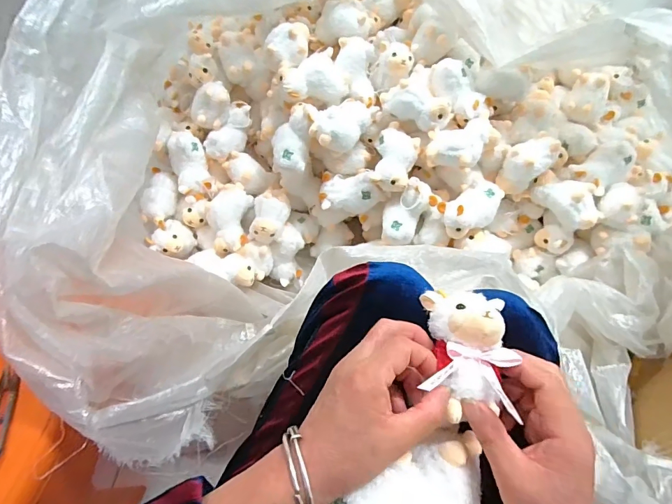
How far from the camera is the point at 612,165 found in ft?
2.279

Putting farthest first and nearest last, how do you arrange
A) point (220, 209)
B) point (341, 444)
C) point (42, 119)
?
point (220, 209)
point (42, 119)
point (341, 444)

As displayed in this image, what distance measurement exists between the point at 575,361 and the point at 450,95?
469 millimetres

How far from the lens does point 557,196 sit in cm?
67.8

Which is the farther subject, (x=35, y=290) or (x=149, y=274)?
(x=149, y=274)

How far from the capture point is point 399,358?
0.296 m

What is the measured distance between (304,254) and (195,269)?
0.980 ft

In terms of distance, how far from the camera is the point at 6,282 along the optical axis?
0.387 meters

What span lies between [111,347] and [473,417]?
1.285 feet

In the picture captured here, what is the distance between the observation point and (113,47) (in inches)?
20.17

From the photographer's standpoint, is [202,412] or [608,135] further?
[608,135]

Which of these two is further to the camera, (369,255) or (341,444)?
(369,255)

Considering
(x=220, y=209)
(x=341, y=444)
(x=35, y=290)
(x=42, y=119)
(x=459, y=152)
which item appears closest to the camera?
(x=341, y=444)

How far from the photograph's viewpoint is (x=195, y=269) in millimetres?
555

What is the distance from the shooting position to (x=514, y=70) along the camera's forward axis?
2.195ft

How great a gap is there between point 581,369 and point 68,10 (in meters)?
0.841

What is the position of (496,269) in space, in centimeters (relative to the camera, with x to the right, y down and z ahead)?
(20.0, 2.2, 50.1)

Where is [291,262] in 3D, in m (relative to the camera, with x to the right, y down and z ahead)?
(-0.089, 0.020, 0.804)

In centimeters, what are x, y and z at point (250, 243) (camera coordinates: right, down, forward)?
(-15.8, -1.5, 74.2)

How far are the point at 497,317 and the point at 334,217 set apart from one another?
513 mm

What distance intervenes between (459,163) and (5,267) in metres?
0.622

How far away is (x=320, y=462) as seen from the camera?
0.276m

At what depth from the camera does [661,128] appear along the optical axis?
765mm
